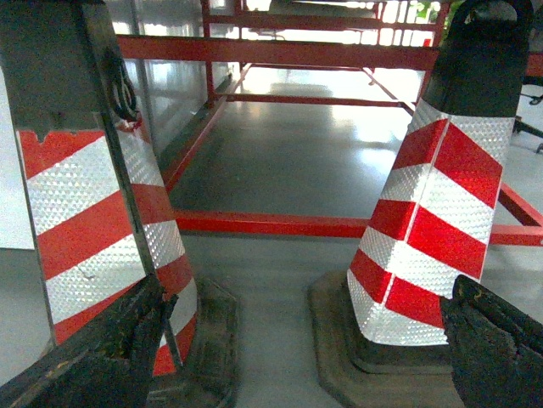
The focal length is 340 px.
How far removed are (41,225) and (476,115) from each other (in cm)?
56.6

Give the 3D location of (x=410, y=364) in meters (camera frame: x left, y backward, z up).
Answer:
(-0.241, -0.628, -0.281)

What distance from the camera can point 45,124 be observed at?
14.54 inches

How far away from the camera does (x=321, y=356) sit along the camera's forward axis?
666mm

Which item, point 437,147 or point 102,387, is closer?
point 102,387

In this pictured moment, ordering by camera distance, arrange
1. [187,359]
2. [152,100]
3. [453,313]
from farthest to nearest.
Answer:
[152,100] > [187,359] > [453,313]

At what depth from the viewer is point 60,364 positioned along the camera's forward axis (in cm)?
7.4

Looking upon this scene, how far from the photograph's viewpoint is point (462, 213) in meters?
0.51

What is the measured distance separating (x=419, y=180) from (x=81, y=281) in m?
0.48

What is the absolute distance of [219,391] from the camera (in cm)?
56.9

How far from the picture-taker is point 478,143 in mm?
464

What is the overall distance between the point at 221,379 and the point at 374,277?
318mm

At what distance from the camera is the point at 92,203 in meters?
0.41

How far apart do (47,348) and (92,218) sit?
369mm

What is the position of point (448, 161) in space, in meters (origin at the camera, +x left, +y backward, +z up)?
(-0.235, -0.474, 0.069)

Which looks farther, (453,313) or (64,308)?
(64,308)

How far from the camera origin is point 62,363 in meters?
0.07

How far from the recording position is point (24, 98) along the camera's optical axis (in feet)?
1.17

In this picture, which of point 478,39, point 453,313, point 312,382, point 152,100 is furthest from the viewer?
point 152,100

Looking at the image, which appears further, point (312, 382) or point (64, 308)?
point (312, 382)

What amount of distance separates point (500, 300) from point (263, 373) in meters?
0.64

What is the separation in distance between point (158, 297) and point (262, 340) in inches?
26.31

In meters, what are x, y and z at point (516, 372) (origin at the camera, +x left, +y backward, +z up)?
(-0.051, -0.073, -0.035)
